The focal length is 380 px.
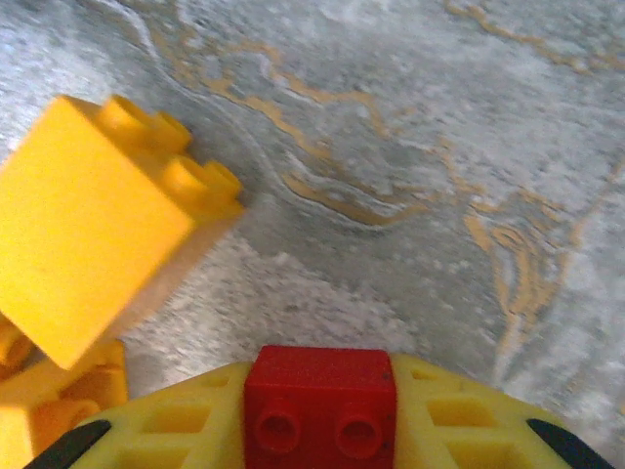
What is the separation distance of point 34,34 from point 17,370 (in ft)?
0.264

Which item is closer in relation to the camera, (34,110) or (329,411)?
(329,411)

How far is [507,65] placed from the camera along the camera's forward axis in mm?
83

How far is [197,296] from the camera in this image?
0.323 feet

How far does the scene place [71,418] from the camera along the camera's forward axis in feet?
0.269

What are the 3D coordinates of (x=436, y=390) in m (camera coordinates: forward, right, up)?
(0.073, 0.024, -0.030)

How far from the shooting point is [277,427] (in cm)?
7.7

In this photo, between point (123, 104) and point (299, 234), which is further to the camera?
point (299, 234)

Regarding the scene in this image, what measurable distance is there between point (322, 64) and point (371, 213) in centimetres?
3.6

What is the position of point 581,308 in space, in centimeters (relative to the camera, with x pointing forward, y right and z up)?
(8.9, 6.3, -1.7)

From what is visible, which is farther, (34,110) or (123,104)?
(34,110)

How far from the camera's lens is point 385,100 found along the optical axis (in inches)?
3.42

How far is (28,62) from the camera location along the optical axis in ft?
0.308

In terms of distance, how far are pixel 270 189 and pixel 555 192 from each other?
6.6 cm

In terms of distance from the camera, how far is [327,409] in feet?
0.247

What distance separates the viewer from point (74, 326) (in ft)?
0.222

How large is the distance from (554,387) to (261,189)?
87 millimetres
